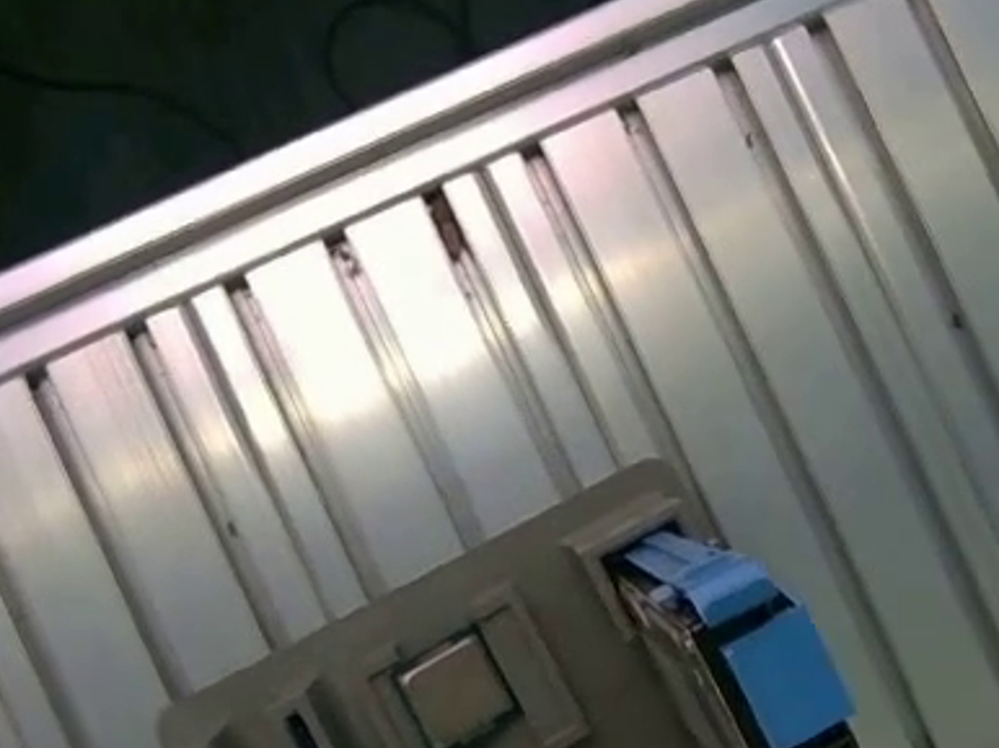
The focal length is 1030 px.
### Were both items moved onto the same ray from the camera without changing their distances, which would be the occluded one, the chip located at (459, 694) or the disk?
The chip

### If the chip located at (459, 694) and the disk swapped places, would the chip located at (459, 694) look smaller to the camera afterward?
No

### Sweeping your eyes left to right across the picture, which one do you see second, the disk or the chip located at (459, 694)?
The disk

### If I exchange the positions of the disk and the chip located at (459, 694), which way does the disk travel in this photo, right or left?
Left

